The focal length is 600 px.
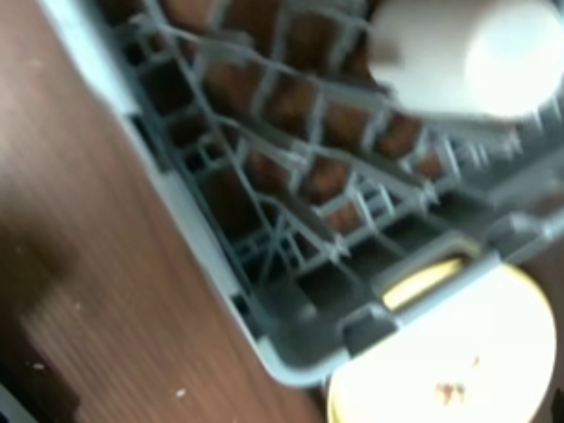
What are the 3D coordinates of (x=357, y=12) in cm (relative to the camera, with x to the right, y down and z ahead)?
(4.3, -11.4, 34.3)

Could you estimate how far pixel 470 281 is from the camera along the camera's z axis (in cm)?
31.9

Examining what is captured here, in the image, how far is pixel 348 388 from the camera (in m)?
0.427

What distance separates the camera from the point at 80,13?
222 mm

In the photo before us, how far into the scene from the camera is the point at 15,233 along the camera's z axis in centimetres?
33.5

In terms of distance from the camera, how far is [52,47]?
0.313 m

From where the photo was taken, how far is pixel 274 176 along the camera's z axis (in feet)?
1.176

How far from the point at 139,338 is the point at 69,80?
0.164 meters

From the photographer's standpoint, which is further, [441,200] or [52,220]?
[441,200]

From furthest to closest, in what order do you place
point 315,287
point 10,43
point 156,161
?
point 315,287 > point 10,43 > point 156,161

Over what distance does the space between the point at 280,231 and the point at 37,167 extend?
14.4cm

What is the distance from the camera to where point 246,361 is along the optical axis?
1.333 ft

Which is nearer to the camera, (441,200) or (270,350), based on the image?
(270,350)

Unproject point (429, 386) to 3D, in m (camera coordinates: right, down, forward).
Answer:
(0.109, 0.130, 0.449)

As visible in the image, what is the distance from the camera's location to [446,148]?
1.267 feet

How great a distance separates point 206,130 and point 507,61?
0.160 m

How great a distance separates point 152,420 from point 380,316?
0.583 feet

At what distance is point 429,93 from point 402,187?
0.050 m

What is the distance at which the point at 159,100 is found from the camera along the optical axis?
1.073 feet

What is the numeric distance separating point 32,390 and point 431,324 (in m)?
0.268

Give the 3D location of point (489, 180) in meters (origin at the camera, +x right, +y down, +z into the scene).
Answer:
(0.128, -0.020, 0.378)

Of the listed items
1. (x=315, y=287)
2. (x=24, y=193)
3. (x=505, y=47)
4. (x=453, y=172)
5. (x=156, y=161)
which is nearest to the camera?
(x=156, y=161)

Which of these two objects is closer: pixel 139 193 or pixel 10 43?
pixel 10 43
